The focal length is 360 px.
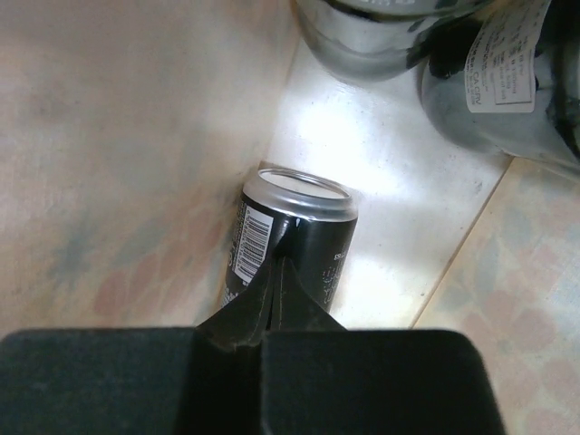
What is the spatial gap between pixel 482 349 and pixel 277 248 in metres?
0.101

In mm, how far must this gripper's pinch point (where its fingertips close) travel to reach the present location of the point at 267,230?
16

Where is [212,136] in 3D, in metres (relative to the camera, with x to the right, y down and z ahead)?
(-0.028, -0.029, 0.126)

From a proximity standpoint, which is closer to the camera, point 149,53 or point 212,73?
point 149,53

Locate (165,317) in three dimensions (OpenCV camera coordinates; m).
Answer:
(-0.053, 0.041, 0.147)

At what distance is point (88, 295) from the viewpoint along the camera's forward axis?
94mm

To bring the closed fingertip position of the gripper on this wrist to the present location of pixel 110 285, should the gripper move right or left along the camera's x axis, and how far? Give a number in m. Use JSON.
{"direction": "left", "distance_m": 0.046}

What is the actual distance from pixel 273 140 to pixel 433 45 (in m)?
0.088

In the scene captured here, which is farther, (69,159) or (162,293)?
(162,293)

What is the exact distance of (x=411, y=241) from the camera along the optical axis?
19.7 centimetres

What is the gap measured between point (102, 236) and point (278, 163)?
116 millimetres

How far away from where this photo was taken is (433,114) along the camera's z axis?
16.7 cm

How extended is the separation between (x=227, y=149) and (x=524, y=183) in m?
0.136

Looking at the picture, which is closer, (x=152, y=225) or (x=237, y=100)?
(x=152, y=225)

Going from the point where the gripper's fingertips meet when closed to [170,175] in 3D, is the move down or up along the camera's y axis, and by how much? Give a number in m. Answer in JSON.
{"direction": "up", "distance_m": 0.033}

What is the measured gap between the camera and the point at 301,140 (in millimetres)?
189

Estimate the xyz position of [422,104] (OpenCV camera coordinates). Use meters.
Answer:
(0.064, -0.057, 0.175)

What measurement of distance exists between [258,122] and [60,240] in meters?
0.106

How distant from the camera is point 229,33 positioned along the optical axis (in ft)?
0.364

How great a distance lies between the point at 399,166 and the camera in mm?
187

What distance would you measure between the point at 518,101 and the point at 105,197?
0.332 ft

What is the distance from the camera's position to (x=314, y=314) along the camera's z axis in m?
0.087

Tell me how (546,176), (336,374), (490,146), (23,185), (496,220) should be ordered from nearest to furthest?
1. (336,374)
2. (23,185)
3. (490,146)
4. (546,176)
5. (496,220)

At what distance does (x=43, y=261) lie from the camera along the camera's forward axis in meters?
0.075

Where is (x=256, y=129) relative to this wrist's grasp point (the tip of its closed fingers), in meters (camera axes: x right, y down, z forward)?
(-0.010, -0.061, 0.016)

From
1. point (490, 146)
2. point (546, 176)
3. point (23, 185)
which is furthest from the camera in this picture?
point (546, 176)

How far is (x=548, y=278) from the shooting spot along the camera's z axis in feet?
0.446
